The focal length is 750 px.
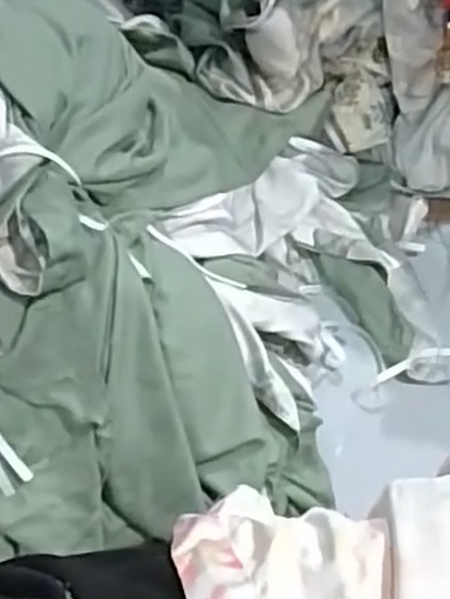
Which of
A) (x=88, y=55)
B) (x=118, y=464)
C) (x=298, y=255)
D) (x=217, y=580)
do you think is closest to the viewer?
(x=217, y=580)

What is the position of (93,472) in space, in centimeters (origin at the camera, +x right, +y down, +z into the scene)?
(-13.0, 17.4, 76.1)

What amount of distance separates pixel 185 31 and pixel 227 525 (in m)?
0.878

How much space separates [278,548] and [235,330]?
514mm

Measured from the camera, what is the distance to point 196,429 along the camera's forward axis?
2.600 feet

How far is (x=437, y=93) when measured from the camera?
109.3cm

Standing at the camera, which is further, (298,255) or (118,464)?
(298,255)

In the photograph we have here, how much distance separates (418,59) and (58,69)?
0.497m

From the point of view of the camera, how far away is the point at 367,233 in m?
1.043

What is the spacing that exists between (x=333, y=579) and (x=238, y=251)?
0.665 metres

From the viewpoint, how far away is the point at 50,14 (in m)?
0.897

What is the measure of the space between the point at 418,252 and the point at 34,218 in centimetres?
53.7

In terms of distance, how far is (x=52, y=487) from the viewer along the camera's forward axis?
0.765 m

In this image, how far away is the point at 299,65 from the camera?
1084 mm

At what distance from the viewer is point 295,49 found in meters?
1.063

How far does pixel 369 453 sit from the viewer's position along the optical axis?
0.903 meters

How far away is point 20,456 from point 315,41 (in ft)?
2.233

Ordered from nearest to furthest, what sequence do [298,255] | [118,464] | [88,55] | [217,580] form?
[217,580], [118,464], [88,55], [298,255]

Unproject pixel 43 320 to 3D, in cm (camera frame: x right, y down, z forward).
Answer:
(-18.2, 2.3, 78.7)

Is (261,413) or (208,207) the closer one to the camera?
(261,413)

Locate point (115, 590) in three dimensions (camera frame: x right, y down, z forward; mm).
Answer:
(-53, 142, 365)

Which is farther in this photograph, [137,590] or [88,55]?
[88,55]

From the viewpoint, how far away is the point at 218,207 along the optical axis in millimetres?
968
